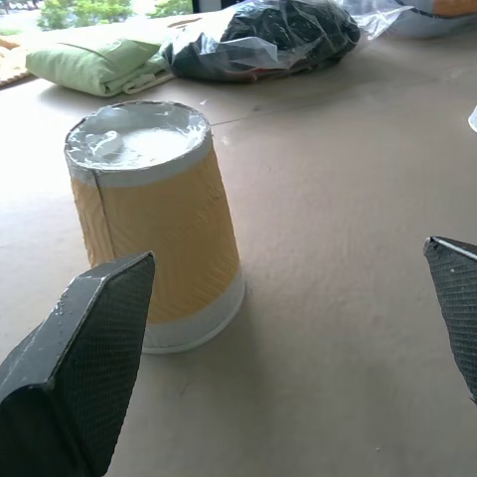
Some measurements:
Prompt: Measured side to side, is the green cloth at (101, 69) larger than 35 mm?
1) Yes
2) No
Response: 1

